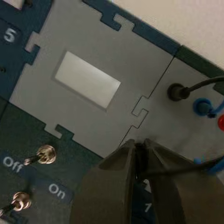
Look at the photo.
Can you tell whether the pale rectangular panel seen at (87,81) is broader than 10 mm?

Yes

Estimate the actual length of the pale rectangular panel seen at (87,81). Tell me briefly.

It measures roughly 49 mm.

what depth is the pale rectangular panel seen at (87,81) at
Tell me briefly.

It's about 158 mm away.

